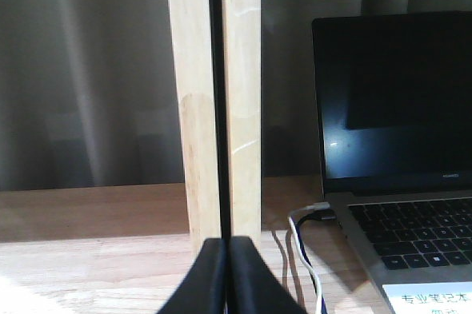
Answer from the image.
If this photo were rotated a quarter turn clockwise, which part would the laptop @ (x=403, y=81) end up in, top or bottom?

bottom

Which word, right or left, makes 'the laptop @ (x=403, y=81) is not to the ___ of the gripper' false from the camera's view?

right

